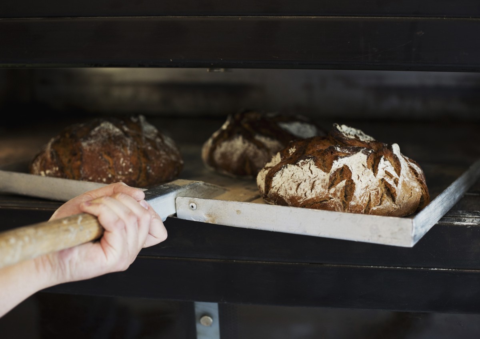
Check whether the distance from the camera to point (468, 26) is below 200 cm. Reply YES or NO. YES
In this picture, how far from the camera is the rustic bread loaf @ (345, 175)? Use a full sentence. Measured from the camera, the rustic bread loaf @ (345, 175) is 94.9 cm away.
What's the length of the vector from the rustic bread loaf @ (345, 175) to point (468, 26)? Use a full sentence. The distance of the rustic bread loaf @ (345, 175) from point (468, 26) is about 24.7 cm.
Is point (7, 12) less than 50 cm out from the lens? Reply YES or NO. NO
Give me the depth of point (165, 285). Use a full sentence. From where the picture was taken, point (165, 285) is about 107.6 cm away.
Please determine how far apart point (165, 285) and point (7, 12) are. Use a full sentence. The real-world distance between point (165, 285) and point (7, 12) is approximately 45.5 cm.
